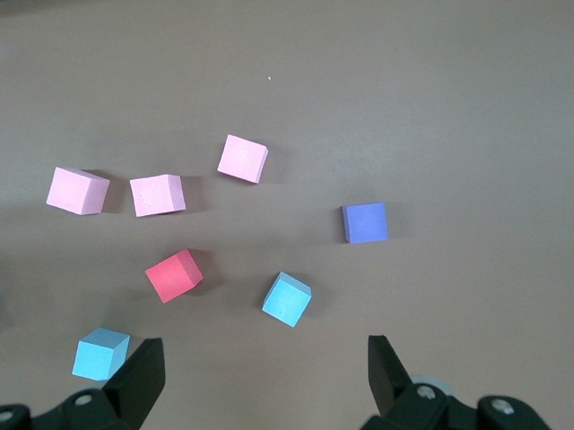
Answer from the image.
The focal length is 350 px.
Looking at the picture, what's the actual width of the pink cube at [176, 275]? [metres] Digits only. Answer: 0.076
With the gripper opened to 0.11 m, will the blue block at [288, 299] fit between the fingers? Answer: Yep
I'd like the distance from the camera to the pink cube at [176, 275]. [metres] Digits only. Answer: 0.560
